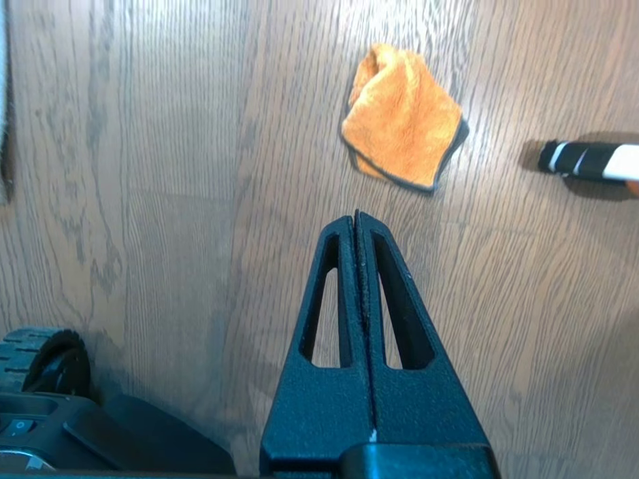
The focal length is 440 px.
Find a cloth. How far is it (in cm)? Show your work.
Position in the image: (403, 126)
Opposite edges: (389, 179), (424, 61)
Size in the image = √((424 − 389)² + (179 − 61)²) = 123 px
Physical size ≈ 12.6 cm
Depth = focal length × physical size ÷ size in the image = 440 × 12.6 ÷ 123 = 45.1 cm
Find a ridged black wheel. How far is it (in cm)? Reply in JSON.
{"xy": [37, 362], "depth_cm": 46.9}
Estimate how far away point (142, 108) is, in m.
0.504
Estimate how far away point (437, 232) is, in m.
0.526
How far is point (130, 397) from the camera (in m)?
0.548
